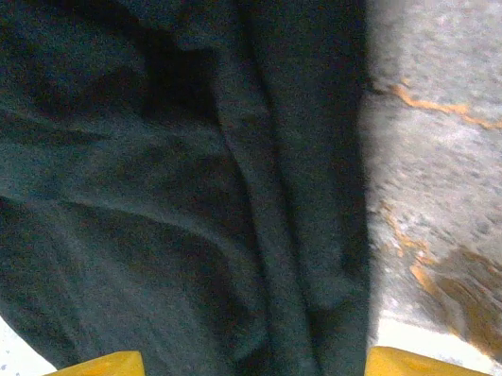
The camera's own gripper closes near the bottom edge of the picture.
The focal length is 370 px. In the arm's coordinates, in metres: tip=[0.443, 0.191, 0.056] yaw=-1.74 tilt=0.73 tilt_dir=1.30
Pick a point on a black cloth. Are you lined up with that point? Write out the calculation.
Black cloth: at (156, 188)
Where the gripper would land if it went straight down: (317, 315)
Offset right in the image ≈ -0.043 m
Offset up in the image ≈ 0.037 m
Image right, in the arm's axes = (cos(yaw), sin(yaw)) = (cos(-1.74), sin(-1.74)) = (-0.168, -0.986)
Image up, in the arm's axes = (-sin(yaw), cos(yaw)) = (0.986, -0.168)
Move = offset right · image right + offset up · image up = -0.043 · (-0.168, -0.986) + 0.037 · (0.986, -0.168) = (0.044, 0.036) m
New position = tip + move = (0.443, 0.191) + (0.044, 0.036) = (0.487, 0.227) m
Distance to move = √(0.044² + 0.036²) = 0.057 m
Lined up (within 0.02 m)? 0.057 ≥ 0.02, so no
